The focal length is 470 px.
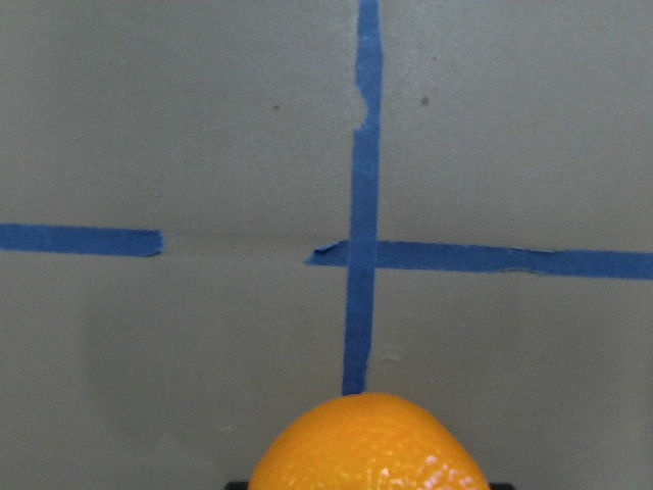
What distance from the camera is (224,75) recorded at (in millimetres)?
174

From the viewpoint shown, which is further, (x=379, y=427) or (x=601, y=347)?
(x=601, y=347)

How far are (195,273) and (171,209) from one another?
25 millimetres

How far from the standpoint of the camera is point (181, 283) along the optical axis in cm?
17.0

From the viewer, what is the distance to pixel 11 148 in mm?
173

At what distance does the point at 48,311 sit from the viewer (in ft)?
0.556

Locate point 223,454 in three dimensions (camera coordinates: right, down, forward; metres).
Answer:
(-0.037, 0.075, 0.166)

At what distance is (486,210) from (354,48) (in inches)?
3.03

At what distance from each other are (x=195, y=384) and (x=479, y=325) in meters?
0.103

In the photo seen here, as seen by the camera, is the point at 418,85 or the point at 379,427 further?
the point at 418,85

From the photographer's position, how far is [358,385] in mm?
168

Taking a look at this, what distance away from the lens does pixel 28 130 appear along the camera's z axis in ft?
0.568

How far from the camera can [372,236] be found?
0.171 m

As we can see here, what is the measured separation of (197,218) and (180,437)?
0.078 metres

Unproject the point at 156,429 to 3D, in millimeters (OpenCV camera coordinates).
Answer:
(-61, 66, 167)

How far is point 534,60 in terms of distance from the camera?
0.175 meters

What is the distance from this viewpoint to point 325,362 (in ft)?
0.552

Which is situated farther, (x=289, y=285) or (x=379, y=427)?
(x=289, y=285)

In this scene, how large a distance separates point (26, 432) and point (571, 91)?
233mm

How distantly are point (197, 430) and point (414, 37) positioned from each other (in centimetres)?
16.3

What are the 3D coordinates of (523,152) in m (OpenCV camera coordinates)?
(0.072, -0.033, 0.173)
